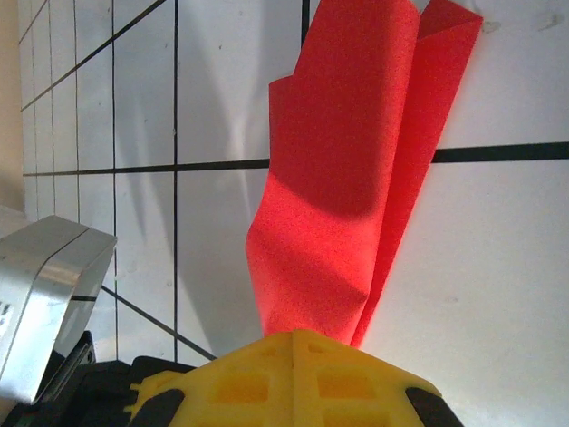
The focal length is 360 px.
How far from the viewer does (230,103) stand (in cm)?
16.8

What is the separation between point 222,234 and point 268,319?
2.09 inches

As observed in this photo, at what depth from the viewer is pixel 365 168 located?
10.9 centimetres

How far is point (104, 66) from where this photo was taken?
287 millimetres

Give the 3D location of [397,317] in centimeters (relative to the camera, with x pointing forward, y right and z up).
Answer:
(11.0, 3.5, -3.2)

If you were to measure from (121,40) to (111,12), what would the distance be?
0.03 meters

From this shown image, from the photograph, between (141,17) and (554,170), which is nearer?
(554,170)

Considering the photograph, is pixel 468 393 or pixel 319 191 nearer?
pixel 468 393

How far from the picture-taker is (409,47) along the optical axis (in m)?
0.10

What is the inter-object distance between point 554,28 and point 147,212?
8.78 inches

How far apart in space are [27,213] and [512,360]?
653 mm

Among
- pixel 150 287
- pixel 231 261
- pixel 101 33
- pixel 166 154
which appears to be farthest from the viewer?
pixel 101 33

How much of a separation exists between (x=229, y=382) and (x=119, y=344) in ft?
0.85

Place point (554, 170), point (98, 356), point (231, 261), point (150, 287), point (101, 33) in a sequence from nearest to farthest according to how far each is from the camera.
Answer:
point (554, 170) < point (231, 261) < point (150, 287) < point (101, 33) < point (98, 356)

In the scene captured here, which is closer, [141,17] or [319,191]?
[319,191]

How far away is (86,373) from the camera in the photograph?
5.39 inches

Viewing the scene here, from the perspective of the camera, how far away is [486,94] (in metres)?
0.09

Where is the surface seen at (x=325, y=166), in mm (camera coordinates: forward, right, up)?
(119, 14, 16)

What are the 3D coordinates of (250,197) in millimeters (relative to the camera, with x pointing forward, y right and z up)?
(160, -15, 7)

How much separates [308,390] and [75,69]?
0.39 meters

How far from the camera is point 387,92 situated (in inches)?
3.98

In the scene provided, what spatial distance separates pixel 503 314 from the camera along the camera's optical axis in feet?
0.29

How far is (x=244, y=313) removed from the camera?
0.17m
